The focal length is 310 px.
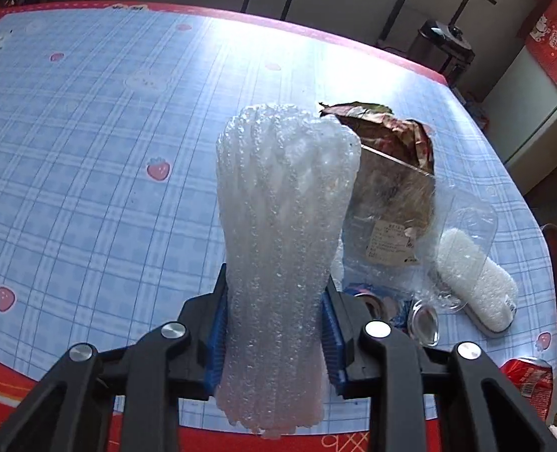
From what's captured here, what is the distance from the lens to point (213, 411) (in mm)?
207

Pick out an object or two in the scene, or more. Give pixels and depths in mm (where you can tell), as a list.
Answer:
- white foam net sleeve (283,227)
- metal can lid (423,319): 266 mm
- label (398,247): 279 mm
- red can (529,377)
- crumpled brown snack wrapper (393,156)
- table (72,136): 286 mm

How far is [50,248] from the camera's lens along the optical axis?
8.99 inches

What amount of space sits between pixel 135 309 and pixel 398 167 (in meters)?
0.262

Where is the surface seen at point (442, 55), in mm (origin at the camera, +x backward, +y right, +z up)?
(-993, 680, 681)

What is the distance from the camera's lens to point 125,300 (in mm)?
230

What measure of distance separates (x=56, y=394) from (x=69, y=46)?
0.534 metres

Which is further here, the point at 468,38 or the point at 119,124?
the point at 468,38

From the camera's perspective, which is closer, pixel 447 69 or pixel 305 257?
pixel 305 257

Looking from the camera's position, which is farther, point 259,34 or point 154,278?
point 259,34

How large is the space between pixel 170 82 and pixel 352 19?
4.085 feet

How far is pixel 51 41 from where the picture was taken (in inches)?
13.92

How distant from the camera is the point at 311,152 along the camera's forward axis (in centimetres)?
9.8

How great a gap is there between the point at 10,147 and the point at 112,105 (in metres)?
0.145

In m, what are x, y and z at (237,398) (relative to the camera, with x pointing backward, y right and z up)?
(-0.102, -0.015, -0.065)

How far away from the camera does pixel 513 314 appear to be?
0.287 metres

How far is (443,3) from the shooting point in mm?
1065

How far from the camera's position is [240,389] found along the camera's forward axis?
0.101 meters
